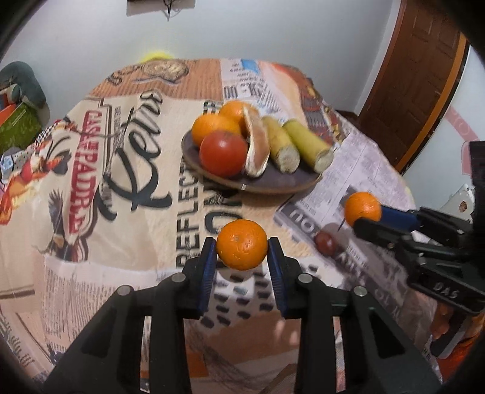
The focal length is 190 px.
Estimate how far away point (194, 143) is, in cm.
22.3
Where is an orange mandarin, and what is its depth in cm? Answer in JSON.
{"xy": [242, 244], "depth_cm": 10.8}
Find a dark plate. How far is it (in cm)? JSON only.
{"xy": [273, 180], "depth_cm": 22.0}
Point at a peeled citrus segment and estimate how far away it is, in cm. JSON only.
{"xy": [258, 145], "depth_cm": 21.1}
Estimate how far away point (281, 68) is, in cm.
46.2
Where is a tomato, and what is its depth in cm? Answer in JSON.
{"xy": [223, 153], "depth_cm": 17.1}
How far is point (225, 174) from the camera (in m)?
0.18
